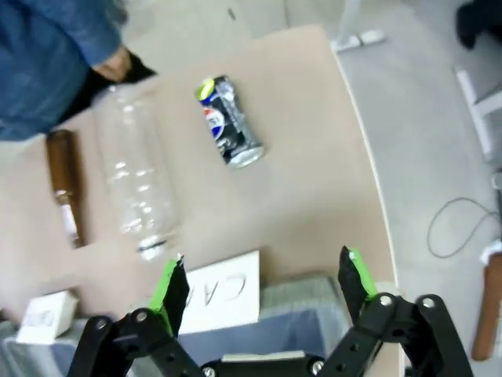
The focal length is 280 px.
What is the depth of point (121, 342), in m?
0.09
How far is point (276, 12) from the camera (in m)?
1.17
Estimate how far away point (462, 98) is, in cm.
104.9
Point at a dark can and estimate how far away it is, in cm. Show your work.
Position in the image: (228, 121)
Edge pixels: (207, 78), (249, 164)
Size in pixels = √((249 − 207)² + (164 − 78)²) = 96 px
Actual size ≈ 12.2 cm
Depth = focal length × actual size ÷ size in pixels = 280 × 12.2 ÷ 96 = 35.6 cm
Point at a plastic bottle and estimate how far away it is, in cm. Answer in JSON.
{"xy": [134, 173], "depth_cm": 39.6}
